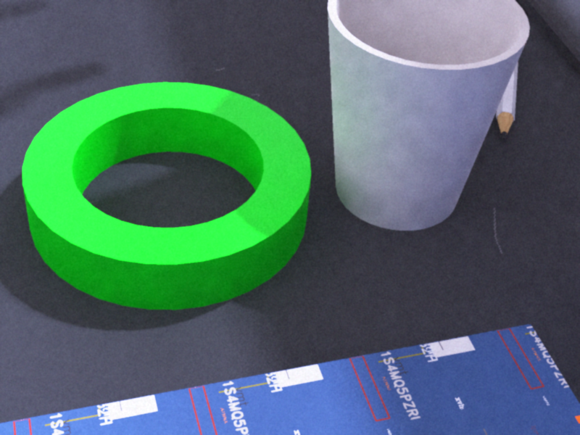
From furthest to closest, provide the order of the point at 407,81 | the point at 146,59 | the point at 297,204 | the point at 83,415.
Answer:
the point at 146,59 → the point at 297,204 → the point at 407,81 → the point at 83,415

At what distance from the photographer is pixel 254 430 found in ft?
0.931

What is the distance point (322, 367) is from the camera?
30.3 centimetres

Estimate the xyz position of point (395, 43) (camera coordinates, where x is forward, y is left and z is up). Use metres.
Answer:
(0.404, -0.044, 0.073)

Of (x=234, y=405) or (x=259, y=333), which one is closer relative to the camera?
(x=234, y=405)

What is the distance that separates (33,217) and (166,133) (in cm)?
8.1

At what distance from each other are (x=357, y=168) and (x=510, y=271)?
0.074 m

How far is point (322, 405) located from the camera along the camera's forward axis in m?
0.292

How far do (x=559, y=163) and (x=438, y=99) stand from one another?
0.120m

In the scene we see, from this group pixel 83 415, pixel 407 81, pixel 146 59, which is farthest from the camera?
pixel 146 59

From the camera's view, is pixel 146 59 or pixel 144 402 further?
pixel 146 59

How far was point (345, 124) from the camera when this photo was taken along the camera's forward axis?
1.228ft

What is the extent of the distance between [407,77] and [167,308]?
0.401 ft

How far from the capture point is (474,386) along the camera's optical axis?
301 mm

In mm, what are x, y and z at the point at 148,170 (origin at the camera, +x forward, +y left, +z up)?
(417, 62, 20)

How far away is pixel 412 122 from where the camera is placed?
0.353 metres

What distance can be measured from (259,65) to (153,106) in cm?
8.9

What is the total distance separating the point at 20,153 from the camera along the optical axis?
42.1 cm

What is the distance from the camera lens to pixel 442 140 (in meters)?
0.360

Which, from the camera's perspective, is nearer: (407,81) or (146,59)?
(407,81)

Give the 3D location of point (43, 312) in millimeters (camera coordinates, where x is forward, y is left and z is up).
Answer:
(354, 91, -35)

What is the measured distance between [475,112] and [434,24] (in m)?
0.061

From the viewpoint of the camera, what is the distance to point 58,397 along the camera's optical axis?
1.069 ft
